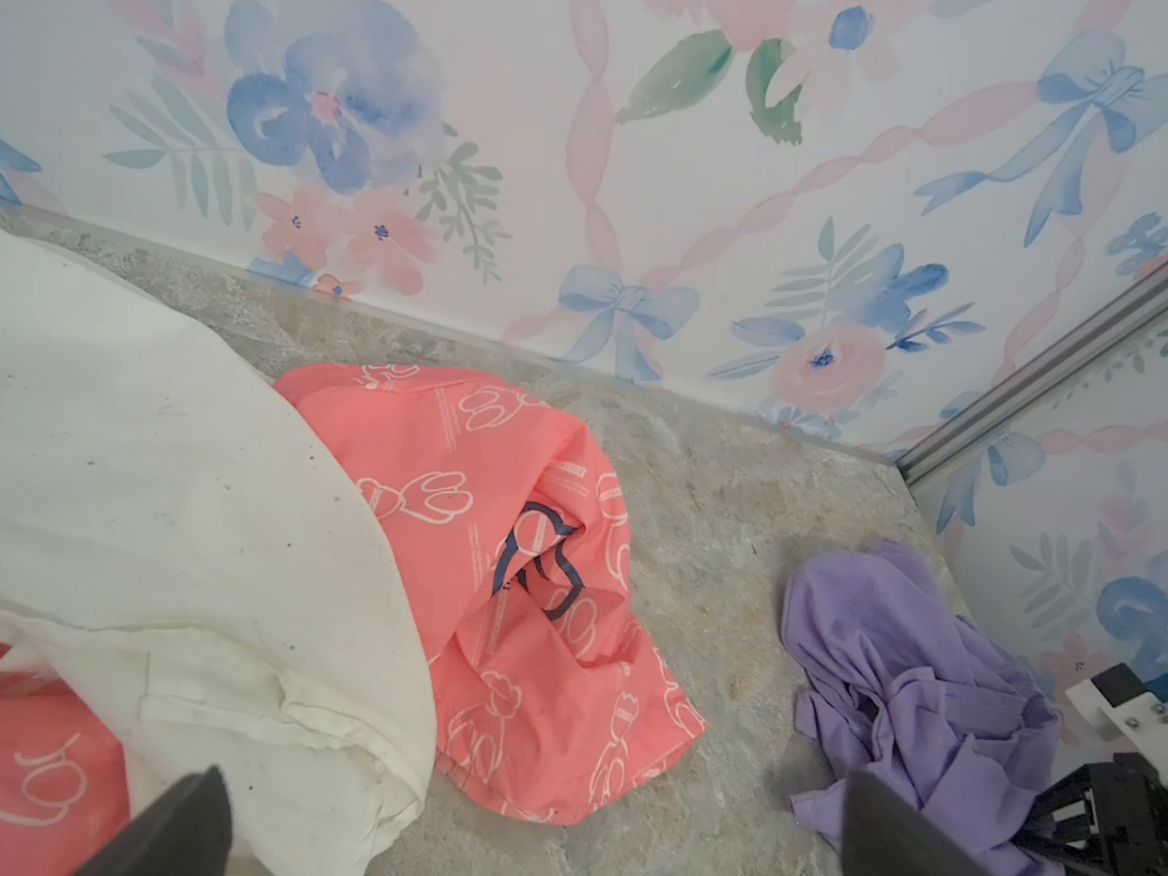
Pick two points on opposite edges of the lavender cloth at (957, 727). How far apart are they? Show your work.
Physical span ~ 22.4 cm
Endpoints: (799, 732), (1058, 725)
Span in the image = sqrt((1058 - 799)**2 + (732 - 725)**2) = 259 px
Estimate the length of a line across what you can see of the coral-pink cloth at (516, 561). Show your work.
Physical span ~ 13.1 cm
Endpoints: (411, 606), (627, 514)
Span in the image = sqrt((627 - 411)**2 + (606 - 514)**2) = 235 px
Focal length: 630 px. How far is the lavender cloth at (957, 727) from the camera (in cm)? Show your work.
Distance = focal length * physical span / span in the image = 630 * 22.4 / 259 = 54.5 cm
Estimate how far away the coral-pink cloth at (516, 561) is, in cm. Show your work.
Distance = focal length * physical span / span in the image = 630 * 13.1 / 235 = 35.1 cm
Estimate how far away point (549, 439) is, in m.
0.365
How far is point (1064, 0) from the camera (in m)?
0.451
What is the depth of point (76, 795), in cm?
24.3
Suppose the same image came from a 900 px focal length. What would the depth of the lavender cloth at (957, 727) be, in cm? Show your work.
Distance = focal length * physical span / span in the image = 900 * 22.4 / 259 = 77.8 cm
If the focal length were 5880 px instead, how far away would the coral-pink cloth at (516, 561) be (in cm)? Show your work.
Distance = focal length * physical span / span in the image = 5880 * 13.1 / 235 = 327.8 cm
